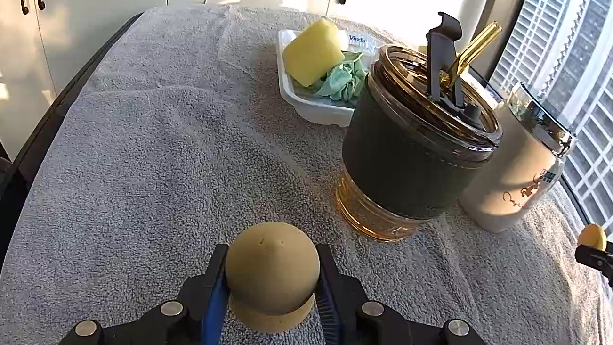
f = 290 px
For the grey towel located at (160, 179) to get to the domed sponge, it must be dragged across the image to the right.
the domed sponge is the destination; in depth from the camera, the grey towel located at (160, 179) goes closer
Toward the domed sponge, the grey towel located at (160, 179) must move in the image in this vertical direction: down.
